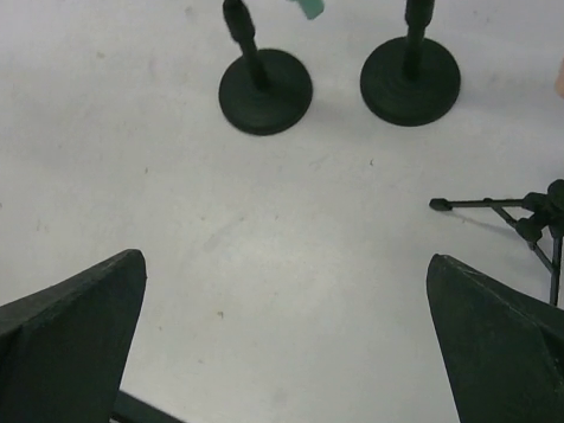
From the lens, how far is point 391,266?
1.518 feet

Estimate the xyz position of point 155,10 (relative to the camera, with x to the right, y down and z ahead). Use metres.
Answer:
(-0.165, -0.265, 0.609)

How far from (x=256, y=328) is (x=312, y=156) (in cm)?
19.1

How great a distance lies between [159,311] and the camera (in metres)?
0.493

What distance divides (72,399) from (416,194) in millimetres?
423

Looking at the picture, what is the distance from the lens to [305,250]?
0.483m

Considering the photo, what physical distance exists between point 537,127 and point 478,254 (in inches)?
5.95

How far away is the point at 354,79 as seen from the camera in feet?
1.732

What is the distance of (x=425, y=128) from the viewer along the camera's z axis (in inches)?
19.53

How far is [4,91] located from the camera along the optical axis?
2.022 ft

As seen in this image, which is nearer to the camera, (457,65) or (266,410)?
(266,410)

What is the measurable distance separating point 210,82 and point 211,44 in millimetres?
54

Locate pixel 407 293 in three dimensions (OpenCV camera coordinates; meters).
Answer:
(0.122, 0.079, 0.453)

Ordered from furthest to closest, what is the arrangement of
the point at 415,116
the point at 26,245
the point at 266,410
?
the point at 26,245 > the point at 415,116 > the point at 266,410

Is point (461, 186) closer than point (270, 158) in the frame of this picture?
Yes

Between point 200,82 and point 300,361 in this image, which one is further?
point 200,82

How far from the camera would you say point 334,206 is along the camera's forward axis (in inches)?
19.31

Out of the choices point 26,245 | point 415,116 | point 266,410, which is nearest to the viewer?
point 266,410

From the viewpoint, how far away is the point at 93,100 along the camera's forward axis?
1.922 ft

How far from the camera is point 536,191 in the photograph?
1.495 ft

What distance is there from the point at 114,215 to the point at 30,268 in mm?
113

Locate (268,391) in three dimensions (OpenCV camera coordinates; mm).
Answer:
(-13, 173, 452)

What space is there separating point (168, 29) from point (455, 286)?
0.570 meters
